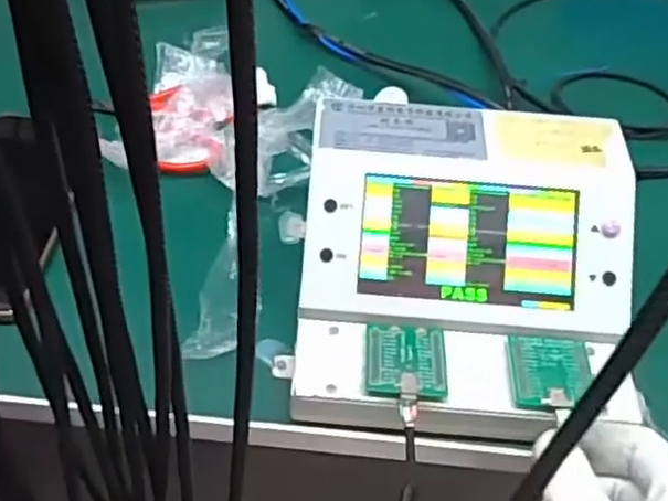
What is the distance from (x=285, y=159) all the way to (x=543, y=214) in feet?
0.549

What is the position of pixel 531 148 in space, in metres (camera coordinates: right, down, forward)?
(0.107, -0.055, 0.418)

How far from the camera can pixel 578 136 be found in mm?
420

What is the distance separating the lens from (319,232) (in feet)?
1.300

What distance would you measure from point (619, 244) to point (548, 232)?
1.44 inches

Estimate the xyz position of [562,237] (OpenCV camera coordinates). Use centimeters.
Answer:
(11.9, -0.7, 40.3)

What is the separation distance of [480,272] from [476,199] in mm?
38

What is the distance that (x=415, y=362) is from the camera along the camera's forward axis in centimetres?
37.8

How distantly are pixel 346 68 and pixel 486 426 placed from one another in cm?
32.8

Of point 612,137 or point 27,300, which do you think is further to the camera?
point 612,137

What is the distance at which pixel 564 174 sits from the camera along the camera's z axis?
40.9cm

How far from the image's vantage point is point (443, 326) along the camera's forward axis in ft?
1.300

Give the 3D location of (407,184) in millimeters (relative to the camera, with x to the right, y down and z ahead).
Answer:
(39, -35, 404)

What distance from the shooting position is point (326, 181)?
399 mm

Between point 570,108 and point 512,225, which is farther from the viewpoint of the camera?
point 570,108

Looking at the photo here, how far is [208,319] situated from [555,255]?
18.8 cm

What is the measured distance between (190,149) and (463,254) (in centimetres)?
19.7

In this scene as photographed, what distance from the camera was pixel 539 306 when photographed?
400 millimetres

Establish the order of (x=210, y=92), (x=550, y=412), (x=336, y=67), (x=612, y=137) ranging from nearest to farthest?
(x=550, y=412), (x=612, y=137), (x=210, y=92), (x=336, y=67)

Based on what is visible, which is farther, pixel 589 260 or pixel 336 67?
pixel 336 67

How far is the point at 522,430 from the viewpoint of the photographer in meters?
0.367

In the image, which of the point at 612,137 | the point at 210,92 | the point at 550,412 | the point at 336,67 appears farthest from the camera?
the point at 336,67

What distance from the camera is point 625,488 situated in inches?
13.82
